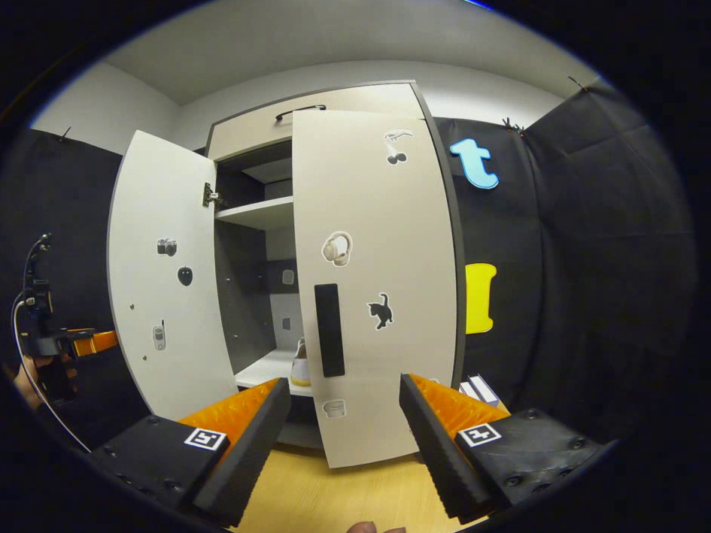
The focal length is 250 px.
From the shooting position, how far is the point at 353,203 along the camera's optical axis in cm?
37.2

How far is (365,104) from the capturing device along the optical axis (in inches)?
15.81

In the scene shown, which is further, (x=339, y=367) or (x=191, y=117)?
(x=191, y=117)

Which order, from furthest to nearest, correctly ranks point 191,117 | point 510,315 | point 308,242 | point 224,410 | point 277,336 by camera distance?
point 191,117, point 510,315, point 277,336, point 308,242, point 224,410

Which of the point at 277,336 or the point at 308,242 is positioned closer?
the point at 308,242

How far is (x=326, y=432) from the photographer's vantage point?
384 millimetres

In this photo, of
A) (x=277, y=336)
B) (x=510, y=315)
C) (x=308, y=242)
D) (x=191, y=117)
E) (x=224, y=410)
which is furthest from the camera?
(x=191, y=117)

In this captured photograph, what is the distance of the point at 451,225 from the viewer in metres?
0.38

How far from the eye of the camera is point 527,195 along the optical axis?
2.773 ft

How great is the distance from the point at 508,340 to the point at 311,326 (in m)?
0.94

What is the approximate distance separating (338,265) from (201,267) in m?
0.28

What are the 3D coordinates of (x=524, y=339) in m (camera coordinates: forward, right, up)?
(0.861, 0.785, -0.370)

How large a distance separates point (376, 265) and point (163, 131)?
1754 millimetres

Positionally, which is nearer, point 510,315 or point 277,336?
point 277,336

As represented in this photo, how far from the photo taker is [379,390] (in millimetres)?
379

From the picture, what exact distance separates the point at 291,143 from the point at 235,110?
101.5 centimetres

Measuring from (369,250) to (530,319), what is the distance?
95.6 cm

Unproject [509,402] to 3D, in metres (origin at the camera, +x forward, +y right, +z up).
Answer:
(0.864, 0.817, -0.782)

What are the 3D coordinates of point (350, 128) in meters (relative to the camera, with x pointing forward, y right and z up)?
(0.374, -0.003, 0.287)

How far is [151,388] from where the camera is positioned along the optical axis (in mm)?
226

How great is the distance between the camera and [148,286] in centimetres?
27.0

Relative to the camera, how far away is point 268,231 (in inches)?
29.06

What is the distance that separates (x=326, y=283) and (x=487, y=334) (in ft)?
2.79
